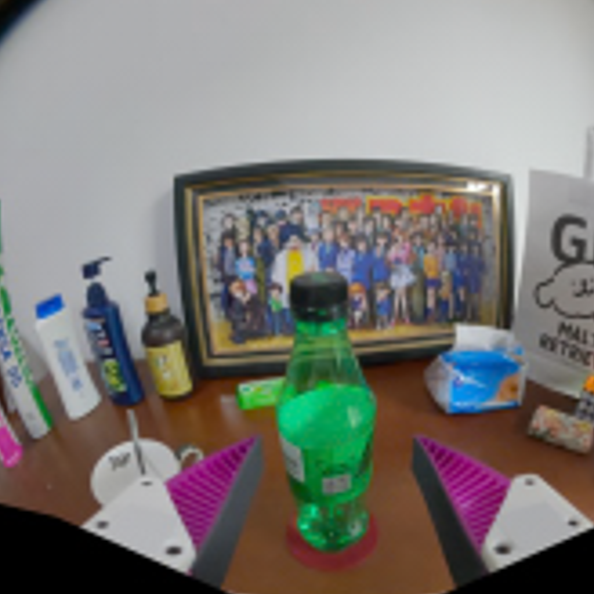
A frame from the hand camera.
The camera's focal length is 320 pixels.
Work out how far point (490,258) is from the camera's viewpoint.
Roughly 52.6 centimetres.
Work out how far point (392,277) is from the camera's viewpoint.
Roughly 52.9 centimetres.
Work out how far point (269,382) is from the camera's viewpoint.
Roughly 47.4 centimetres.
